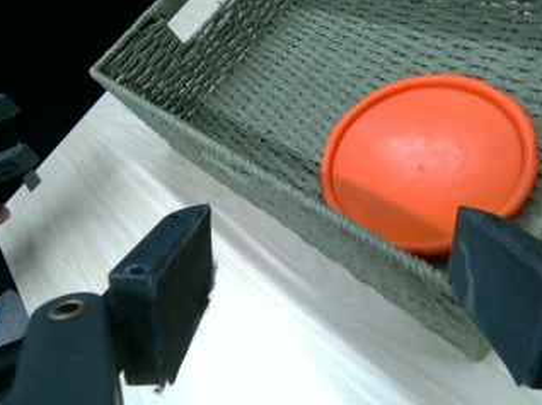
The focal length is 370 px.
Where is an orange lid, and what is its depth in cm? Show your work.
Position in the image: (432, 145)
Edges: (348, 111), (519, 209)
Size in the image = sqrt((519 - 348)^2 + (209 - 111)^2) = 197 px
Physical size ≈ 14.7 cm
Depth = focal length * physical size / size in the image = 370 * 14.7 / 197 = 27.6 cm
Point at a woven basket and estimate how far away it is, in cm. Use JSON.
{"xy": [242, 92], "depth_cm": 42.2}
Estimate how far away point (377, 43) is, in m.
0.37
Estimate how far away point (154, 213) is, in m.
0.40
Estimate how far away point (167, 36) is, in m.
0.38
